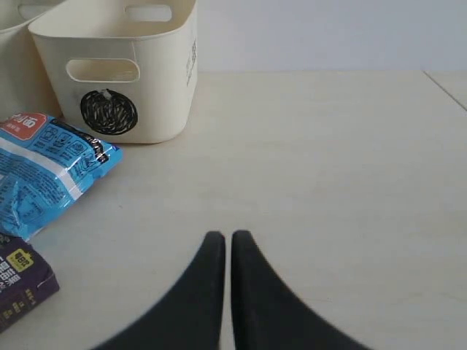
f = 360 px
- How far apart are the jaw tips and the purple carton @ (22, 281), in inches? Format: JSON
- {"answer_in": 9.1}
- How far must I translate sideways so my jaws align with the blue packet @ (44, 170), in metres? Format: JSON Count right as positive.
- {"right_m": -0.179}
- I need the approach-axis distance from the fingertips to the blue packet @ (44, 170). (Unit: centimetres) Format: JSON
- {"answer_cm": 22.6}
